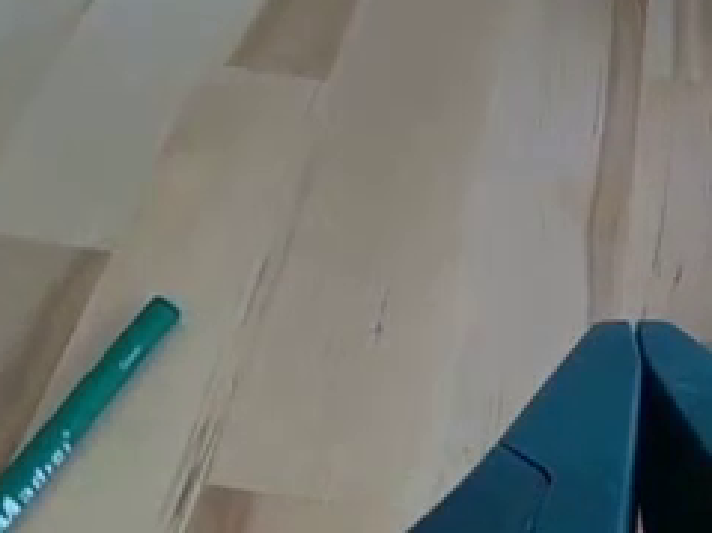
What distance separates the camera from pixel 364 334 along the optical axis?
0.799 ft

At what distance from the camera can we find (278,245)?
0.262 meters

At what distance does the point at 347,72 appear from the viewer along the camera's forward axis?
295 millimetres

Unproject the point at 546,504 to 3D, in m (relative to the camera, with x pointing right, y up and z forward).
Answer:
(0.013, -0.016, 0.065)

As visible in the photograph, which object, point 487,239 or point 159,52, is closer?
point 487,239

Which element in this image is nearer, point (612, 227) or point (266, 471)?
point (266, 471)

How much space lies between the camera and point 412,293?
0.818 ft

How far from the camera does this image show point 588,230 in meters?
0.254

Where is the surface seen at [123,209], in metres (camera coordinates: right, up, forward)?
(-0.060, 0.016, 0.274)

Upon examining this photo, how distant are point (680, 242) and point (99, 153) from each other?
0.162 meters

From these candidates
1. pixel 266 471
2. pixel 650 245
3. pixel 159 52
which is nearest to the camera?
pixel 266 471

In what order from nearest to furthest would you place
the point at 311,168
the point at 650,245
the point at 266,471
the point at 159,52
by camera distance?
the point at 266,471, the point at 650,245, the point at 311,168, the point at 159,52

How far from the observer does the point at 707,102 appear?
10.84 inches

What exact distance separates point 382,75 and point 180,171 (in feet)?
0.214

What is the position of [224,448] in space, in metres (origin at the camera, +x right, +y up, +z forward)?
(-0.028, -0.040, 0.231)

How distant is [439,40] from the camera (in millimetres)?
300

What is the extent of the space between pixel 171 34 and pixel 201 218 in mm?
75

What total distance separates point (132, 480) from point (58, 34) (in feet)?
0.501

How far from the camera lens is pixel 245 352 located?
0.245 m

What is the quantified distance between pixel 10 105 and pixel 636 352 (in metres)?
0.248

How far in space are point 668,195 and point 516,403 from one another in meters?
0.076

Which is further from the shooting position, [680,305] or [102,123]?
[102,123]

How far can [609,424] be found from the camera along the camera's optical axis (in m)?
0.077
